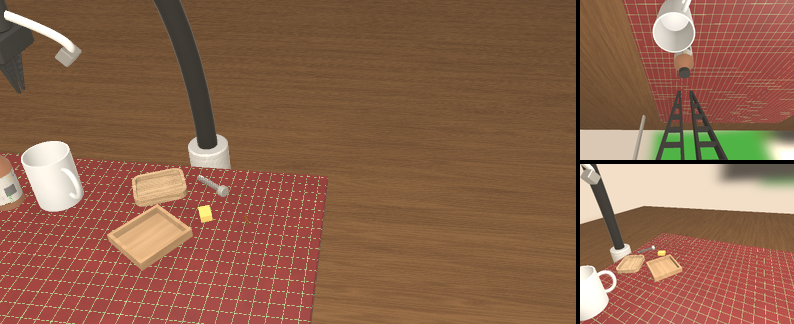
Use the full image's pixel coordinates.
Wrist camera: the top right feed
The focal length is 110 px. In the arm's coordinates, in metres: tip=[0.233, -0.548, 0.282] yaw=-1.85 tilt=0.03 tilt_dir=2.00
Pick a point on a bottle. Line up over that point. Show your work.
Bottle: pixel (684, 62)
Going straight down, the gripper lands at: (680, 12)
Gap right in the picture: about 0.011 m
Gap up in the picture: about -0.090 m
Picture right, in the arm's axes = (cos(yaw), sin(yaw)) = (cos(-1.85), sin(-1.85)) = (-0.276, -0.961)
Picture up, in the arm's axes = (-sin(yaw), cos(yaw)) = (0.961, -0.276)
Move = gap right * picture right + gap up * picture up = 0.011 * (-0.276, -0.961) + (-0.090) * (0.961, -0.276) = (-0.090, 0.014) m
Target = tip + move = (0.233, -0.548) + (-0.090, 0.014) = (0.143, -0.534) m
Length of the move = sqrt((-0.090)^2 + 0.014^2) = 0.091 m
Lined up to begin with (within 0.02 m)? 0.091 >= 0.02, so no
